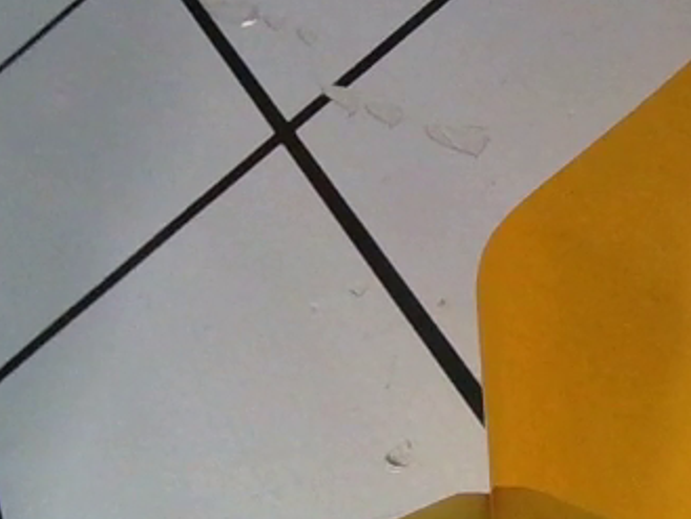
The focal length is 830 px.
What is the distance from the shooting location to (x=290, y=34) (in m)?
0.21

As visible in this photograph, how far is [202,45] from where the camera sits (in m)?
0.23

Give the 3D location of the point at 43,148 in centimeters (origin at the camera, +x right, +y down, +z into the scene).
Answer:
(-8.2, -3.1, 24.1)

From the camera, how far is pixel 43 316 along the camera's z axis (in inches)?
8.38

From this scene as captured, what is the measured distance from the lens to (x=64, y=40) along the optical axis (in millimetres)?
258

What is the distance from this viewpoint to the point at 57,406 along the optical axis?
0.20 metres

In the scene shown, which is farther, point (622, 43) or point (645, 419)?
point (622, 43)

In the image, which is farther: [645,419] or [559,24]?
[559,24]

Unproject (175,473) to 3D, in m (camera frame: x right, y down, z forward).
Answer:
(-0.034, 0.043, 0.175)

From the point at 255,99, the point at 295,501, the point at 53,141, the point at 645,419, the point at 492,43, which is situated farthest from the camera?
the point at 53,141

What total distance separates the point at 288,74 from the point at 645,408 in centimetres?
12.1

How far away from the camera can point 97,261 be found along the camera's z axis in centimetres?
21.2

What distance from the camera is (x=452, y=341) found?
0.16 meters

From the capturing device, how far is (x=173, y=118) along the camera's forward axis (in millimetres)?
220

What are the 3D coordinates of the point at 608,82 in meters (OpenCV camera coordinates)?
(0.053, -0.036, 0.161)

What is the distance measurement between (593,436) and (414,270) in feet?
0.17

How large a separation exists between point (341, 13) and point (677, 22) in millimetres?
83

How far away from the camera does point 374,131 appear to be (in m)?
0.19

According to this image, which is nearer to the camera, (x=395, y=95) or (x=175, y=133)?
(x=395, y=95)

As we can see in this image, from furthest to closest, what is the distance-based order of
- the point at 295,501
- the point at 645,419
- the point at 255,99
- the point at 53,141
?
the point at 53,141
the point at 255,99
the point at 295,501
the point at 645,419

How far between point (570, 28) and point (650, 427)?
0.09 metres

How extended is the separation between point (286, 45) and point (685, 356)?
0.421 feet

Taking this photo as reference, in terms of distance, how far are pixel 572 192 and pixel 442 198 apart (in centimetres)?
3.0
